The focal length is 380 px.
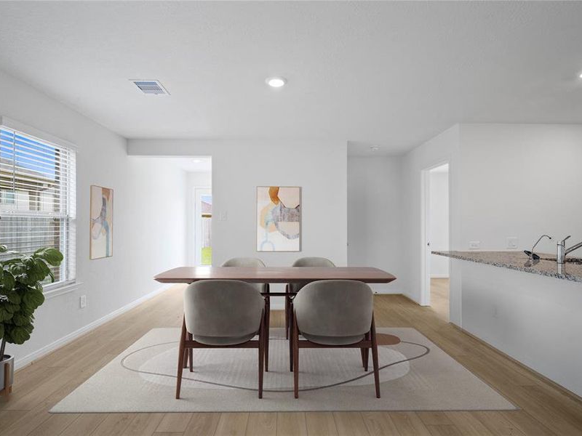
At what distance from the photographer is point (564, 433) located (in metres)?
2.20

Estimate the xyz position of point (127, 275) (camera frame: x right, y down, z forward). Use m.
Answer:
(-2.34, 0.83, 5.39)

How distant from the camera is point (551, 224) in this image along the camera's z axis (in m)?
4.48

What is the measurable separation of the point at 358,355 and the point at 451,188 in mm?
2446

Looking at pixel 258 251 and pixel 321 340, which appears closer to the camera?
pixel 321 340

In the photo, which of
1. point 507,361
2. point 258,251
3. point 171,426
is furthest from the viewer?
point 258,251

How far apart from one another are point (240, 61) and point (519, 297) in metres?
3.08

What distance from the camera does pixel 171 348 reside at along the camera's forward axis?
366cm

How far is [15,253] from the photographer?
2783 mm

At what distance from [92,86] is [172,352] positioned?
2521 mm

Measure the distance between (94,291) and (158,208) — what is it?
2471 millimetres

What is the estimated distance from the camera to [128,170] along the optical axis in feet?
17.8

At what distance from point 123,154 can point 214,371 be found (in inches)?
138

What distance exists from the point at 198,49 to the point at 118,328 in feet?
11.0

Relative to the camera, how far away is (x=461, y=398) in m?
2.60

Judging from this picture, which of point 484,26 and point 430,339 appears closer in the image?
point 484,26

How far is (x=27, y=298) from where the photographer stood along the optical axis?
2596mm

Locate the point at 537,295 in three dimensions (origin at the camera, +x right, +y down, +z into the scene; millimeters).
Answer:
(2036, 639, 3116)

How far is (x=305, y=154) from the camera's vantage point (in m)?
5.40

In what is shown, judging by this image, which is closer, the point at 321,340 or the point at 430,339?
the point at 321,340

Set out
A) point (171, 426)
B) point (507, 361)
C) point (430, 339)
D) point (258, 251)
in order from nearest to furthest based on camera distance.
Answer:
point (171, 426) < point (507, 361) < point (430, 339) < point (258, 251)

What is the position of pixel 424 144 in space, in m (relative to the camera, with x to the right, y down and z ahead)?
(2.00, -1.09, 5.65)

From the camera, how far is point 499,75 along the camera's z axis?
307cm
